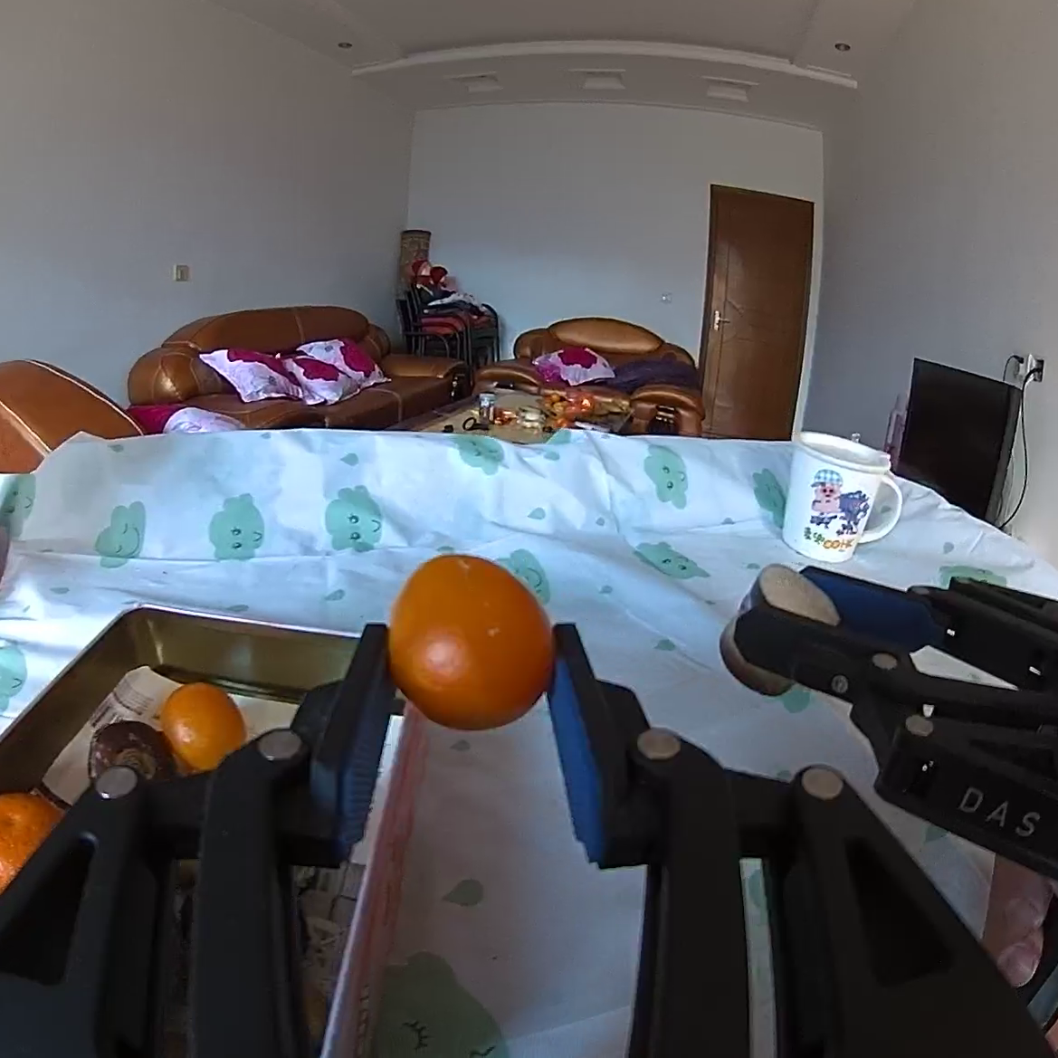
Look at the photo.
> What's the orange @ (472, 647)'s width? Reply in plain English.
From the image, the width of the orange @ (472, 647) is estimated at 3.2 cm.
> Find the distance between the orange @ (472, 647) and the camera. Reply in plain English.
The orange @ (472, 647) sits 10.0 cm from the camera.
